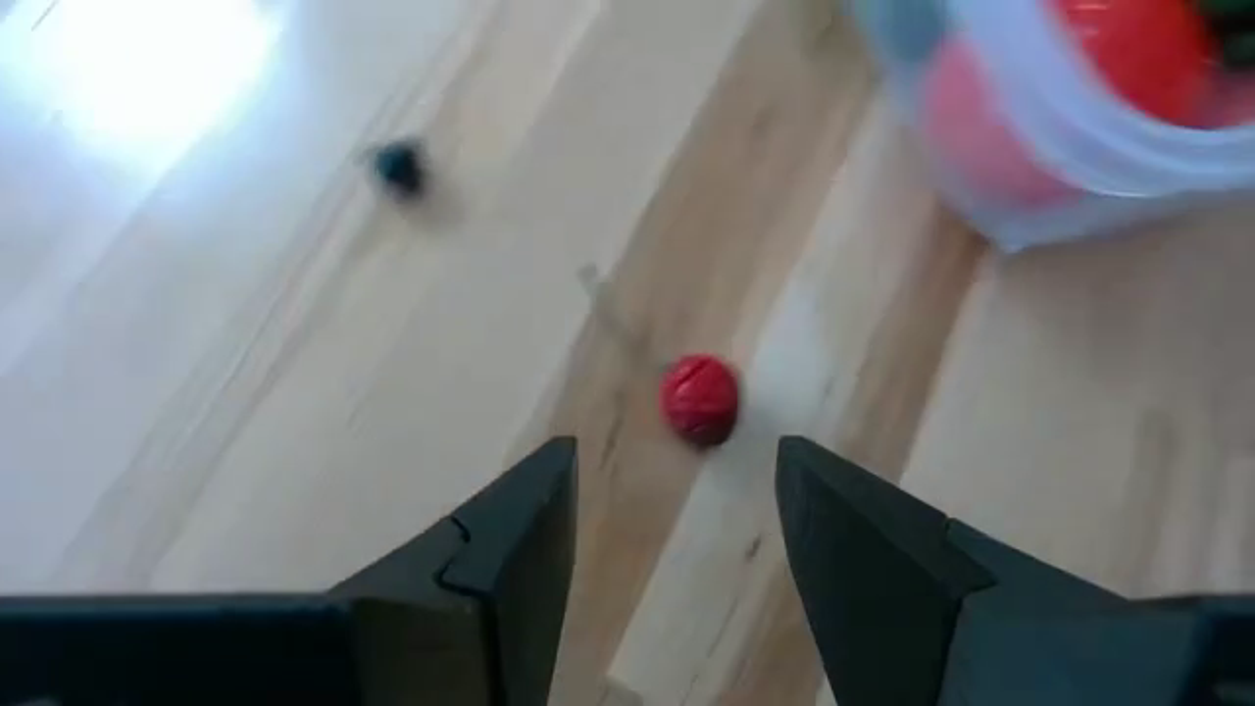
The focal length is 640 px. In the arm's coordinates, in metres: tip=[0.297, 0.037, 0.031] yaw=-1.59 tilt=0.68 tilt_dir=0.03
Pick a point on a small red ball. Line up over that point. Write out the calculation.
Small red ball: pixel (701, 399)
Going straight down, the gripper lands at: (683, 500)
Gap right in the picture ≈ 0.005 m
Gap up in the picture ≈ 0.022 m
Picture right, in the arm's axes = (cos(yaw), sin(yaw)) = (cos(-1.59), sin(-1.59)) = (-0.019, -1.000)
Picture up, in the arm's axes = (-sin(yaw), cos(yaw)) = (1.000, -0.019)
Move = gap right × picture right + gap up × picture up = 0.005 × (-0.019, -1.000) + 0.022 × (1.000, -0.019) = (0.022, -0.005) m
Target = tip + move = (0.297, 0.037) + (0.022, -0.005) = (0.319, 0.032) m
Length of the move = √(0.022² + (-0.005)²) = 0.023 m
Already lined up (within 0.02 m)? 0.023 ≥ 0.02, so no
